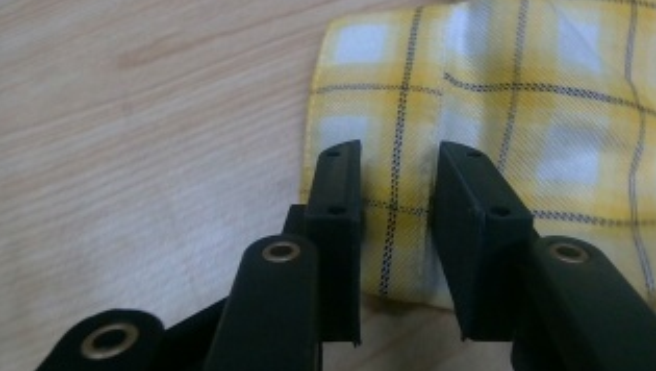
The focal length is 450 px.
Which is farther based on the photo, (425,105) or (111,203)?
(111,203)

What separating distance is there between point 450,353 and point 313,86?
7.1 cm

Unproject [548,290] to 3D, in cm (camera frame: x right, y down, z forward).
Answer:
(3.1, 1.5, 6.1)

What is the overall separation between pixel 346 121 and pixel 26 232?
0.089 metres

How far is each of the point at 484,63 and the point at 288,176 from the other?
0.056m

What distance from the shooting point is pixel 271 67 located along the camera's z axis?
0.133 metres

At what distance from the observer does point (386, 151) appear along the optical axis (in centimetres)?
9.9

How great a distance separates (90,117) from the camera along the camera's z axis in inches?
5.28

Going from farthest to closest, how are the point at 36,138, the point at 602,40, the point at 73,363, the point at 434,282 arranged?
the point at 36,138 > the point at 602,40 > the point at 434,282 > the point at 73,363

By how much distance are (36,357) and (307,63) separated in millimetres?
100

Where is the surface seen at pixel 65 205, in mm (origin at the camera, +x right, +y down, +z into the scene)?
(-70, 5, 124)

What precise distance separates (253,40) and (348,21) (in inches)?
1.33

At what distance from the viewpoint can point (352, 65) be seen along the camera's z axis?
110 mm

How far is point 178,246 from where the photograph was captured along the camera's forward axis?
11.6 centimetres

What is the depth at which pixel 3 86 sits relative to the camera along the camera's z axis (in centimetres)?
14.2

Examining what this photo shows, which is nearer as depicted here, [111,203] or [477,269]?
[477,269]

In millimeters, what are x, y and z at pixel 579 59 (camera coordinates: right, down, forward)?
(61, -30, 103)

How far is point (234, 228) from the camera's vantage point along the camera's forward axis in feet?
0.380

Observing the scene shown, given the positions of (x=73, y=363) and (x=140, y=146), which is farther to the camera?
(x=140, y=146)

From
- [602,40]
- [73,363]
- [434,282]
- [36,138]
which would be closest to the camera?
[73,363]

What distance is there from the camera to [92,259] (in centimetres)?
11.7

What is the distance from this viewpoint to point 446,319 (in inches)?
3.98

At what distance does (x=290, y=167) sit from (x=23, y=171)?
0.075 meters
